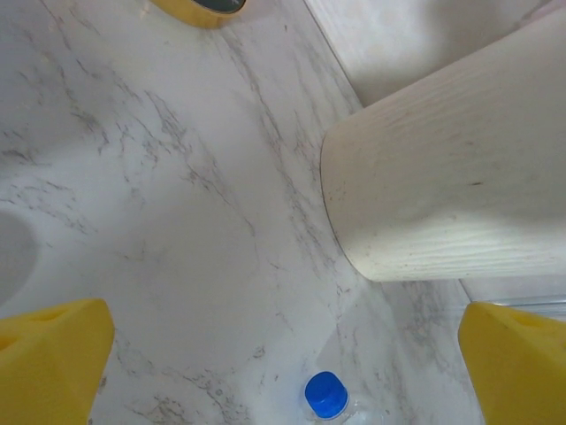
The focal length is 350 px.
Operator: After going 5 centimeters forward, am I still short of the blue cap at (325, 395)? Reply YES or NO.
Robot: YES
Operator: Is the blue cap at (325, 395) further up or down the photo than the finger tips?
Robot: down
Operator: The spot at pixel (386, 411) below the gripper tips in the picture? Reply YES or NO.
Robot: YES
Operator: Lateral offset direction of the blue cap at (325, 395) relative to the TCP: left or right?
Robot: right
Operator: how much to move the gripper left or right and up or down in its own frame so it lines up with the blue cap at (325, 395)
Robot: 3.1 centimeters to the right / 17.6 centimeters down
